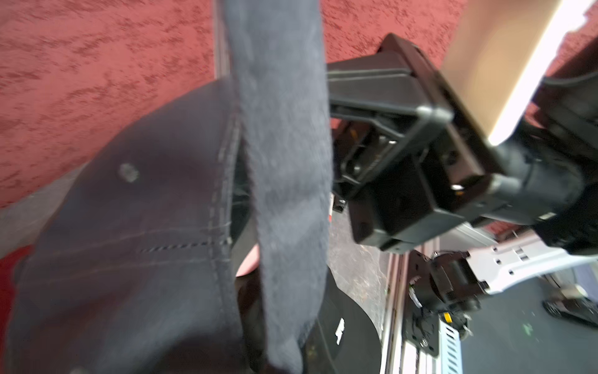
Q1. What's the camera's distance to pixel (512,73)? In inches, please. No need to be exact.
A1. Pixel (512,73) sits about 3 inches away.

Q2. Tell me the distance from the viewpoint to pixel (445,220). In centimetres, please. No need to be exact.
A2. It's roughly 9 centimetres from the lens.

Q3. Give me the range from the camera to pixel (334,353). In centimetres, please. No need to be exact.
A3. That's 32 centimetres.

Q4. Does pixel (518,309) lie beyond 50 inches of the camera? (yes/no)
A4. No.

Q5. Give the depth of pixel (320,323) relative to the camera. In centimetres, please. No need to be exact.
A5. Roughly 7 centimetres from the viewpoint.

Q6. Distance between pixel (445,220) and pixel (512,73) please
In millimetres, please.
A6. Estimated: 55 millimetres.

